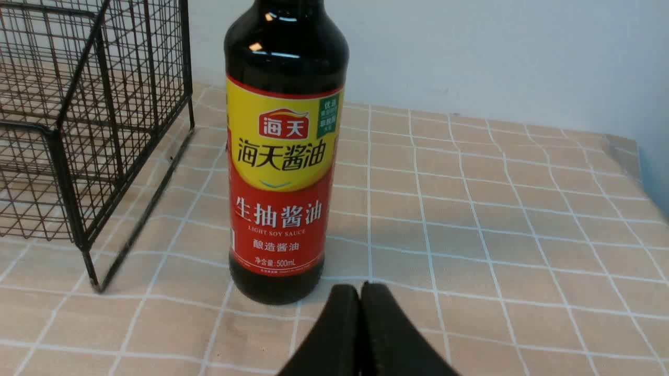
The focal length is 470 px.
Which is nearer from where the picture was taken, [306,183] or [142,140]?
[306,183]

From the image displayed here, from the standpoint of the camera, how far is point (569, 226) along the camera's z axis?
437 millimetres

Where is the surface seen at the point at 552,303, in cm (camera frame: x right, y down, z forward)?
(15.5, 8.0, 35.4)

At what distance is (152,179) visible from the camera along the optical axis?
0.415 meters

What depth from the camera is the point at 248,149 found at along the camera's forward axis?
23.7cm

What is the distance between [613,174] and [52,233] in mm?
545

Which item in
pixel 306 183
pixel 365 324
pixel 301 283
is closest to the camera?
pixel 365 324

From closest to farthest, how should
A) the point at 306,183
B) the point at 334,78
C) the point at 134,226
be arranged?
the point at 334,78 < the point at 306,183 < the point at 134,226

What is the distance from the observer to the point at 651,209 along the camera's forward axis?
1.571 ft

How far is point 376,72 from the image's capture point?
0.573 m

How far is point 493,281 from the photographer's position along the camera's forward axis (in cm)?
36.5

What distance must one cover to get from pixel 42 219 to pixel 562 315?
38.8 centimetres

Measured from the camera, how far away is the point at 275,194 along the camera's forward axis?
252mm

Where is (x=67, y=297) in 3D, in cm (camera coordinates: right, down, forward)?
(-17.7, 6.5, 30.4)

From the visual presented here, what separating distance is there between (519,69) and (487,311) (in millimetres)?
339

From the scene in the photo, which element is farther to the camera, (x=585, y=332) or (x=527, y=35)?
(x=527, y=35)

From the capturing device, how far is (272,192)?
0.824 ft

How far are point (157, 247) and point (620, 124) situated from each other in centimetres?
55.7

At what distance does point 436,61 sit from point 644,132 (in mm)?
283

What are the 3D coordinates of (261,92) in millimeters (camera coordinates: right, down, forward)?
(-37, -47, 214)

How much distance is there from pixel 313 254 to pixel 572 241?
0.251 metres

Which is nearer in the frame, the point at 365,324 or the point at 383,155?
the point at 365,324

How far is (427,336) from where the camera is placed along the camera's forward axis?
31.5 centimetres
